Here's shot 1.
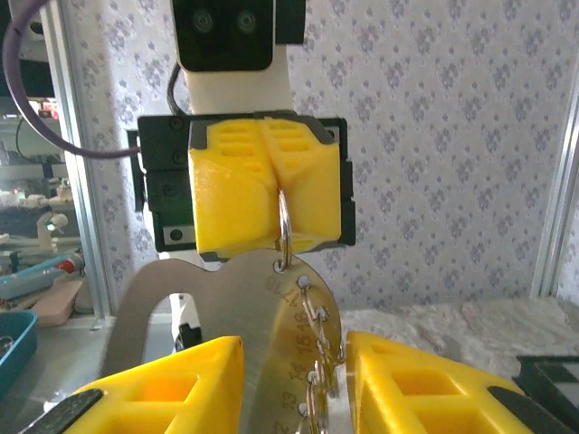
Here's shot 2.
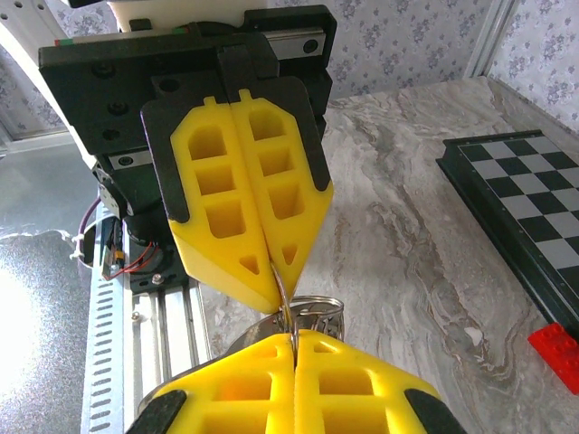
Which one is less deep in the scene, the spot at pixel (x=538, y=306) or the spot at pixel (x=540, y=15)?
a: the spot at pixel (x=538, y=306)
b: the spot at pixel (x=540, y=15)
a: the spot at pixel (x=538, y=306)
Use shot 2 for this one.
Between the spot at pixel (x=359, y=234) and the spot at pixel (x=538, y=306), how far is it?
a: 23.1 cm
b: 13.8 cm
a: 23.1 cm
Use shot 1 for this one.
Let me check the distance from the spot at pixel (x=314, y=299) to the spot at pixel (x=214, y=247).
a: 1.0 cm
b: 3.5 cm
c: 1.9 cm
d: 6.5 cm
b: 3.5 cm
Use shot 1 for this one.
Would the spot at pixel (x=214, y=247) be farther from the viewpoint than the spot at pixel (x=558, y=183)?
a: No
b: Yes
a: No
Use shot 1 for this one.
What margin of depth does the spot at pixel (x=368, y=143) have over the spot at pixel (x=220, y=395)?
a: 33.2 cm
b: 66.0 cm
b: 66.0 cm
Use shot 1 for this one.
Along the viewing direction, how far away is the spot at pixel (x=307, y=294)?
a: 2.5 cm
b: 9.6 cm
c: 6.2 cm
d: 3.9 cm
b: 9.6 cm
